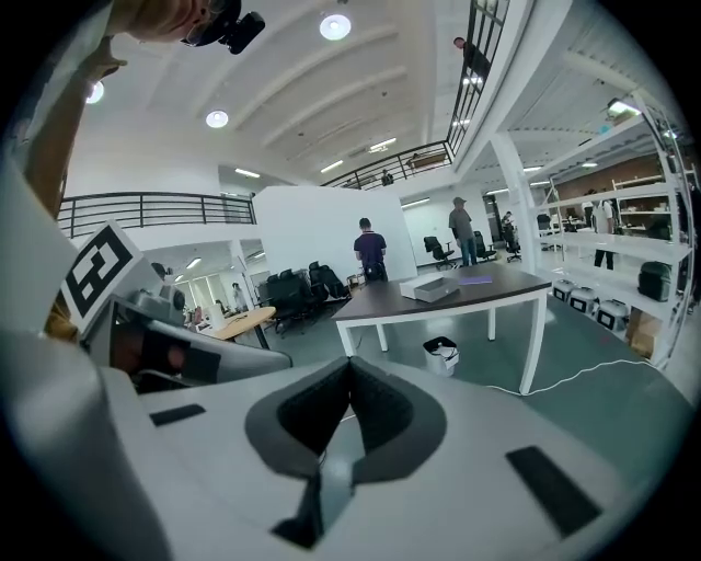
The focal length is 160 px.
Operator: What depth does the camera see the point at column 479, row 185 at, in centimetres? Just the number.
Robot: 452
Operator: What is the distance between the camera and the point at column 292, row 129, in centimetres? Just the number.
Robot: 453
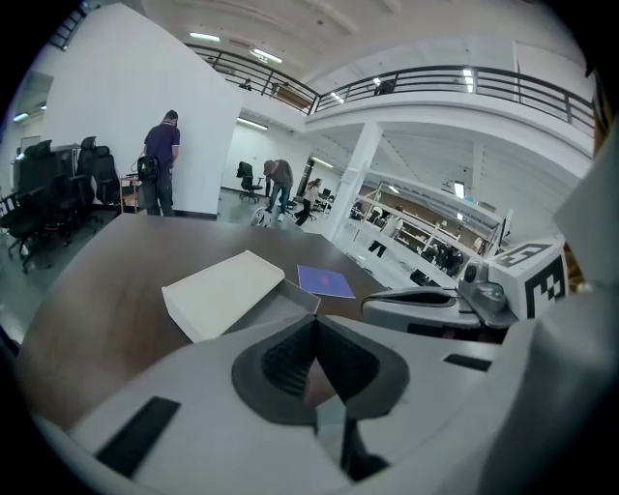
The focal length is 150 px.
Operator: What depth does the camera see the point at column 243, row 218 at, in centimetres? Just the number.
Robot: 286
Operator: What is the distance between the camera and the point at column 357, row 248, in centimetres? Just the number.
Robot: 258
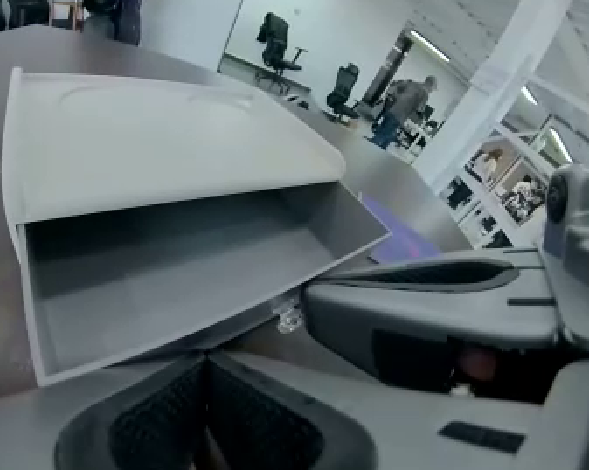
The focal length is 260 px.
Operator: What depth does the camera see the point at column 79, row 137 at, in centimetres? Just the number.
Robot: 10
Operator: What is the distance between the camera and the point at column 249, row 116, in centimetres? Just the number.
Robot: 22
